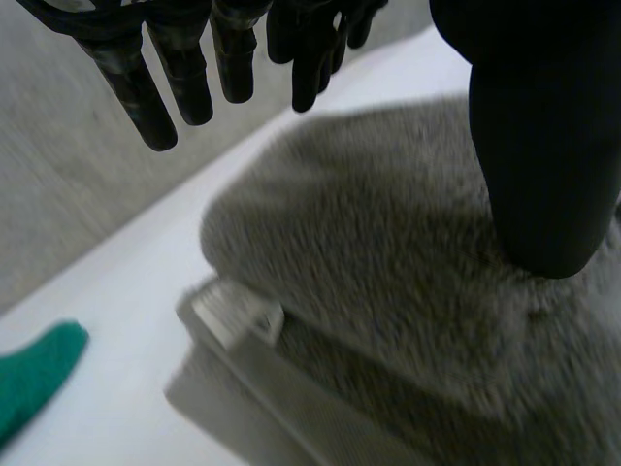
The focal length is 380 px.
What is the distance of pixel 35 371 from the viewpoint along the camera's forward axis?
0.847 feet

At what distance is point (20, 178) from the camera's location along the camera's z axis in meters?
0.50

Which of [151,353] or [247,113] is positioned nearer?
[151,353]

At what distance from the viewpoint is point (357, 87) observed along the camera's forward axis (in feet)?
1.90

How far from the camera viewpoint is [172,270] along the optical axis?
13.21 inches

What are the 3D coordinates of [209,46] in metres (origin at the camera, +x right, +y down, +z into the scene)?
(-0.172, -0.319, 0.635)

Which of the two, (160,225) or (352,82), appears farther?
(352,82)

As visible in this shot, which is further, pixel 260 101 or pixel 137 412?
pixel 260 101

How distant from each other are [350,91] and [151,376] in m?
0.50

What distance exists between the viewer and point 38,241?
52.4 centimetres

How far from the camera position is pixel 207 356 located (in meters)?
0.21

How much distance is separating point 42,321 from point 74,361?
0.537 feet

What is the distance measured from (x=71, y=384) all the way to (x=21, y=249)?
0.35 m

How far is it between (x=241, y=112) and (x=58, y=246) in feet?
1.20

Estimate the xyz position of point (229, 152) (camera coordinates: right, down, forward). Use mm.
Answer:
(-142, -144, 660)

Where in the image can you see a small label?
(237, 310)

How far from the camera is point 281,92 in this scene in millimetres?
734

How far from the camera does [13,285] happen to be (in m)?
0.51
